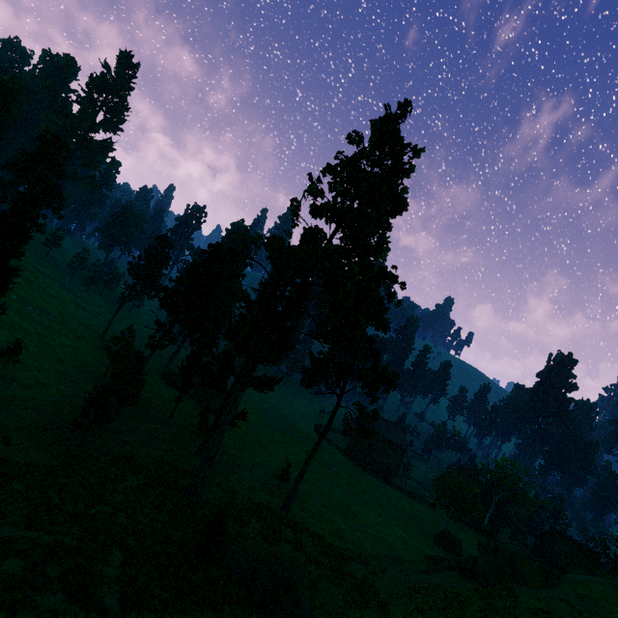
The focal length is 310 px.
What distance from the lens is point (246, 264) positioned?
72.1 meters

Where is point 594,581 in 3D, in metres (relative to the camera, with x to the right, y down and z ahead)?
(26.12, 24.97, 28.28)

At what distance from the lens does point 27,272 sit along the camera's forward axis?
206 feet

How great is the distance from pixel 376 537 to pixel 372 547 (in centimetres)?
369

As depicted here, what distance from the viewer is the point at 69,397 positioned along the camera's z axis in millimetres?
36281

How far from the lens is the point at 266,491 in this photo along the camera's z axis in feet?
125

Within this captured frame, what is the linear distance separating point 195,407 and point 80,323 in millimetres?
28714

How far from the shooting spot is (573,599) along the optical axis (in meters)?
25.7

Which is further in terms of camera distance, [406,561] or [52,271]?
[52,271]

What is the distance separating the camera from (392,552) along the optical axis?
35.1m

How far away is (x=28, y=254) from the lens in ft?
234

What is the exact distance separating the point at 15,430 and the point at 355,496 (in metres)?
47.4

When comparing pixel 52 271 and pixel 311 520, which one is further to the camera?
pixel 52 271

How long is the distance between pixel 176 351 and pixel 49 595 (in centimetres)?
5405

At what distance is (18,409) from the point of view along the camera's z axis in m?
27.8

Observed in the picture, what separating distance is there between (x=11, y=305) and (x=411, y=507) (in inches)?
3005

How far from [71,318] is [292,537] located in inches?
2265

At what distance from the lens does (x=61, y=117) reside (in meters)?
78.9

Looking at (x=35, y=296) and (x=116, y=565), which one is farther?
(x=35, y=296)

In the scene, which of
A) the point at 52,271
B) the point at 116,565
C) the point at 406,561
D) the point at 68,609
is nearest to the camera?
the point at 68,609

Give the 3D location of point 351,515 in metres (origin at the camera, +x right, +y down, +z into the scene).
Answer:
(5.84, 28.67, 42.97)

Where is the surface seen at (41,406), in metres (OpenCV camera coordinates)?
(-26.07, 9.44, 30.06)

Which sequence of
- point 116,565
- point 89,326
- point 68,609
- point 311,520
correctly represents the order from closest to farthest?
point 68,609 → point 116,565 → point 311,520 → point 89,326
